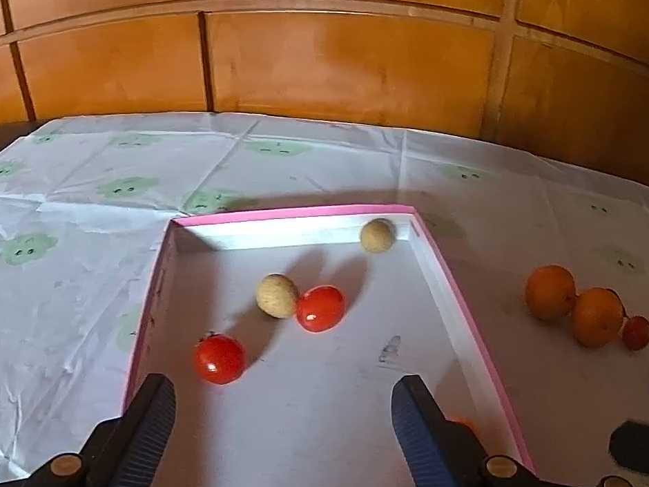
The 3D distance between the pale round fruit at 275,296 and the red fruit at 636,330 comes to 27 centimeters.
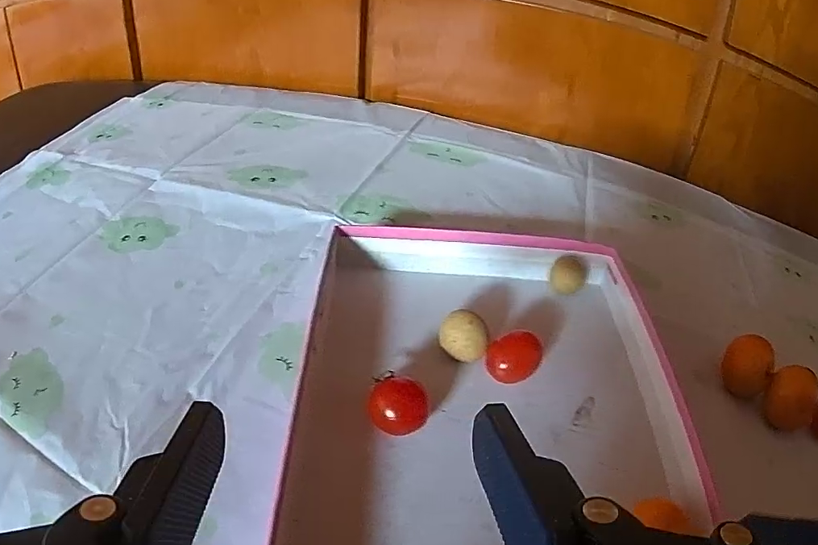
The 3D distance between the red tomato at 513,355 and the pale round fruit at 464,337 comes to 3 centimeters.
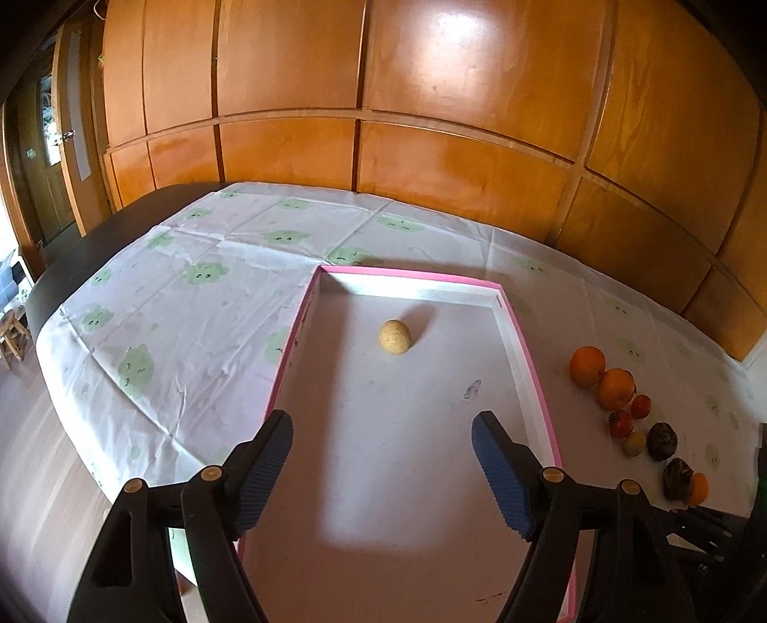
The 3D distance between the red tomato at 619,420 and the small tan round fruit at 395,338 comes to 22 centimeters.
